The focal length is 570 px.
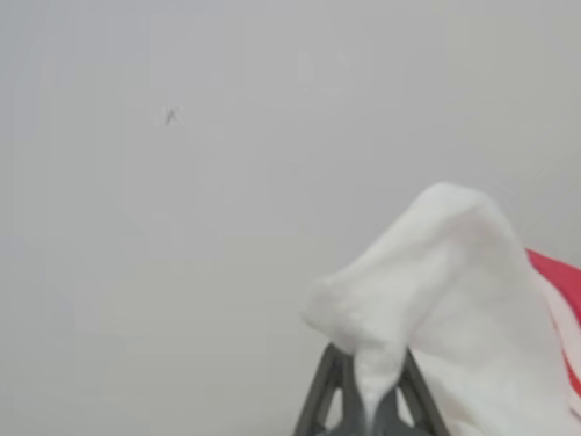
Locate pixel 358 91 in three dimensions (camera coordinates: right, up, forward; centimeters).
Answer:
(4.1, 7.5, 34.1)

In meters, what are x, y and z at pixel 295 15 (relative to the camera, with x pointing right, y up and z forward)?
(0.004, 0.109, 0.321)

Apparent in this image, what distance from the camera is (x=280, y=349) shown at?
43.9cm

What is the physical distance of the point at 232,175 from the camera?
36.6 cm

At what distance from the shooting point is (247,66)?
0.333 metres

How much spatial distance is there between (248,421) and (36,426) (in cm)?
16.7

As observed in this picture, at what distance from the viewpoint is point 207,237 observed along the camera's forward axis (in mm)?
388

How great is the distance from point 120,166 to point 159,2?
0.099 meters

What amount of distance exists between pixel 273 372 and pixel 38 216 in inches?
7.93

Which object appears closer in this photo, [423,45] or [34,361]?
[423,45]

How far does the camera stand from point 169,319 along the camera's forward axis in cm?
42.1

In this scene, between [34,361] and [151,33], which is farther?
[34,361]

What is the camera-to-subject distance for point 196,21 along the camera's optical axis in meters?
0.321

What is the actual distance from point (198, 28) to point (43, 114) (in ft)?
0.332

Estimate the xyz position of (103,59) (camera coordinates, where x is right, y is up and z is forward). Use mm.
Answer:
(-99, 85, 330)

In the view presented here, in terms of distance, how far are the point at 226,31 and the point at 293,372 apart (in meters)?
0.260

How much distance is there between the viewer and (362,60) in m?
0.333

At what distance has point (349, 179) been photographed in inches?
14.53

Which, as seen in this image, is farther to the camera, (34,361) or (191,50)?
(34,361)

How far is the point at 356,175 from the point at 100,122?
6.04 inches

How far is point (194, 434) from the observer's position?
0.482m
